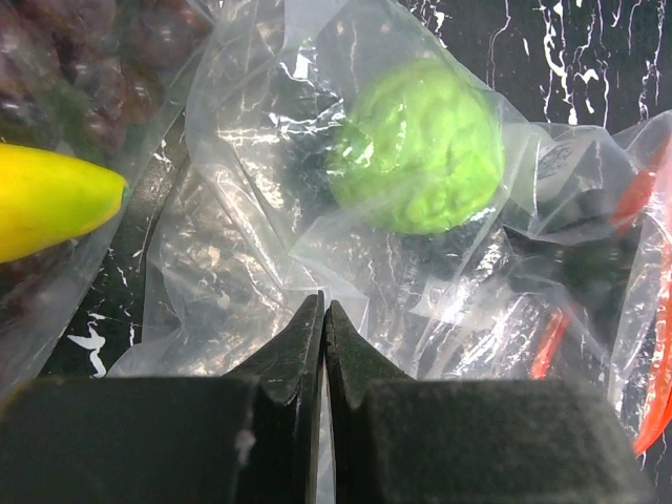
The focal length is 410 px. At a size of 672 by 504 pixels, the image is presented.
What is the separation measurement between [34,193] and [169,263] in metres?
0.083

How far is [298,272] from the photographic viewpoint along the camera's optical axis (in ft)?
0.679

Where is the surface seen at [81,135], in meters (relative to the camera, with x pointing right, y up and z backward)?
(-0.069, 0.033, -0.114)

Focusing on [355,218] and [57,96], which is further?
[355,218]

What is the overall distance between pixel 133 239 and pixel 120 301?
0.027m

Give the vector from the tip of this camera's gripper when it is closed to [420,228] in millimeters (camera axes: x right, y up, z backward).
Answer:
(43, 31, -37)

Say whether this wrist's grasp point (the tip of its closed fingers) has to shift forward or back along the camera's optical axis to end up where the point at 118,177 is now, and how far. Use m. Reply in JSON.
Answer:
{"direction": "back", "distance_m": 0.028}

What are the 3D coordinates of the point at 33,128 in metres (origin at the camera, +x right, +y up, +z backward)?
(-0.073, 0.031, -0.101)

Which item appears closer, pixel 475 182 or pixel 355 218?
pixel 475 182

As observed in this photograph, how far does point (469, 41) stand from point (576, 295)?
0.195 m

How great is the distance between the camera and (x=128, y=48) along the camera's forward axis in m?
0.112

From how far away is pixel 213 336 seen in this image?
0.190 meters

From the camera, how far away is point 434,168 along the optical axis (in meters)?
0.174

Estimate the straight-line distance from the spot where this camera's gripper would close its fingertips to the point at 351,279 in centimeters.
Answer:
7.5

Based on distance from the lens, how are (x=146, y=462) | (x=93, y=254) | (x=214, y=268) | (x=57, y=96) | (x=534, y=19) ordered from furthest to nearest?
(x=534, y=19)
(x=214, y=268)
(x=93, y=254)
(x=57, y=96)
(x=146, y=462)

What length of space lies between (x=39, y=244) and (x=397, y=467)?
114mm

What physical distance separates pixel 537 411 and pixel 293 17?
207 mm

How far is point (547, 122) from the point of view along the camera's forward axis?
266 millimetres

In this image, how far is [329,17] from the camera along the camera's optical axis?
0.201 meters

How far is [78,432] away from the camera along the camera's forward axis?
0.031 meters

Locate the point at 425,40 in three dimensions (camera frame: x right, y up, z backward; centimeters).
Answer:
(5.3, 11.6, -22.1)

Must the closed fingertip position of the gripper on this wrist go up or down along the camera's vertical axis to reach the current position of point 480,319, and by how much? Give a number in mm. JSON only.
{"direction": "down", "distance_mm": 23}

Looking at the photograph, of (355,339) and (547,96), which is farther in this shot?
(547,96)

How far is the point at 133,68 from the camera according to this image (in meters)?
0.116

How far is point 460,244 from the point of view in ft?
0.826

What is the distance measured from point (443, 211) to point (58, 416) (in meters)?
0.169

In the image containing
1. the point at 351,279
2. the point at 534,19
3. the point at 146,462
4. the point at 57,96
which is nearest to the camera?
the point at 146,462
